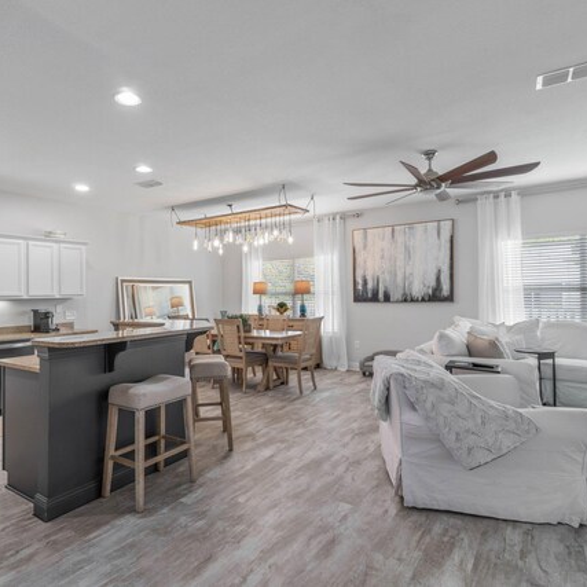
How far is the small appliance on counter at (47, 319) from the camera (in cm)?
534.4
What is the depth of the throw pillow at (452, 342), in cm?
437.5
